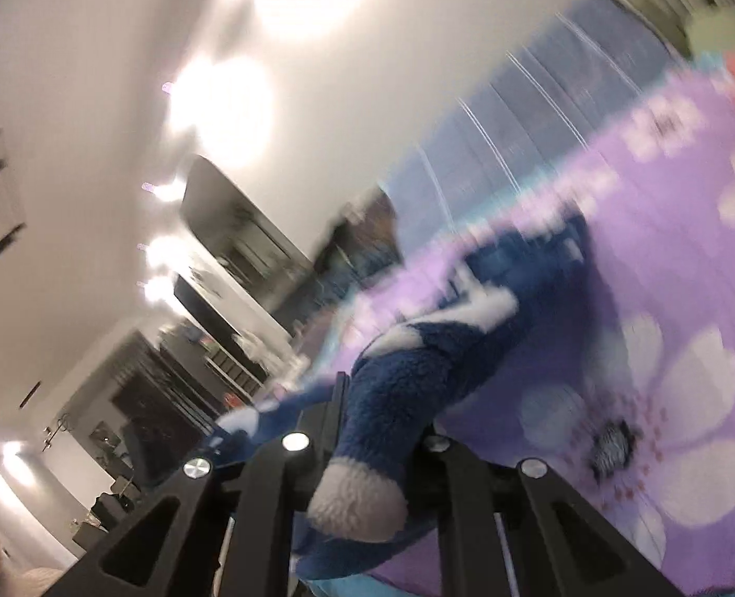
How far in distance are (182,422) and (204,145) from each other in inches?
181.08

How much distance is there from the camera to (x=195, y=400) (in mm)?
4610

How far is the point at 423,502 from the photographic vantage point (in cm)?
7.1

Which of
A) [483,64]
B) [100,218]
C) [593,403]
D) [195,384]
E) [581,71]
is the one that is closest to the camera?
[593,403]

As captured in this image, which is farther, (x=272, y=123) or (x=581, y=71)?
(x=272, y=123)

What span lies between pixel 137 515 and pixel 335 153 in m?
1.934

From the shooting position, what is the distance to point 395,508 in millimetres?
68

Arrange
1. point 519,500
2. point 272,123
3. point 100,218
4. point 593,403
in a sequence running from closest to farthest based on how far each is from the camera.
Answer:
point 519,500 < point 593,403 < point 272,123 < point 100,218

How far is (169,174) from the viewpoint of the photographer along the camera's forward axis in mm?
2444

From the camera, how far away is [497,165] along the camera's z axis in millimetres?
1078

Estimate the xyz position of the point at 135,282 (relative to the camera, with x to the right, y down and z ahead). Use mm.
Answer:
(-3199, -232, 3620)

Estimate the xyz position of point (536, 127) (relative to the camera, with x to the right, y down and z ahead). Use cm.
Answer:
(61.7, -62.3, 94.5)

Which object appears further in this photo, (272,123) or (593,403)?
(272,123)

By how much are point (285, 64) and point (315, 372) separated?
172.0cm

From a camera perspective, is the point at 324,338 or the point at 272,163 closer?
the point at 324,338

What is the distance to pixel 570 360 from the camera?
0.293 m

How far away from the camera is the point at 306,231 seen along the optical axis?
2.248m

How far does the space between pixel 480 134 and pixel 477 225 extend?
0.393m

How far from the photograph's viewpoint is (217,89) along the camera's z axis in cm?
177.2

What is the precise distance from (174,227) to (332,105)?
102.60 inches

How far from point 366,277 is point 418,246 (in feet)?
1.076

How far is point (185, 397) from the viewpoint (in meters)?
4.764

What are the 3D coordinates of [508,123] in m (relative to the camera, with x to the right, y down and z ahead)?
(0.543, -0.669, 1.023)
